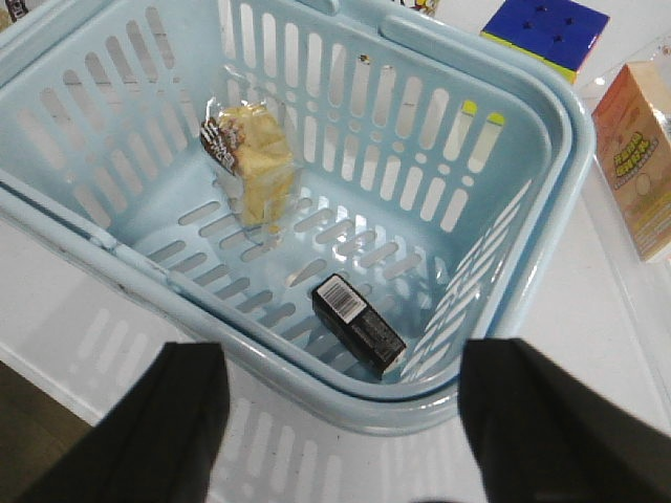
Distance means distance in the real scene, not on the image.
As the crow flies, the point at (639, 165) to the point at (356, 430) is 14.5 inches.
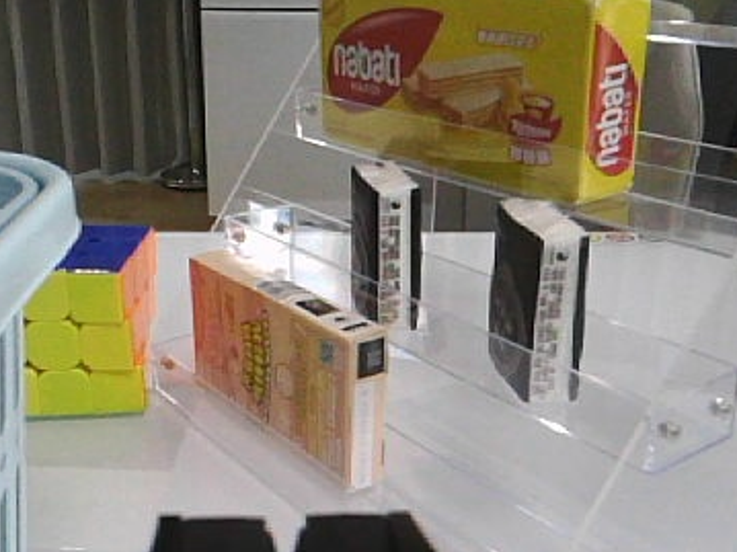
As the crow flies, the point at (79, 431) to the point at (274, 514) is 5.5 inches.
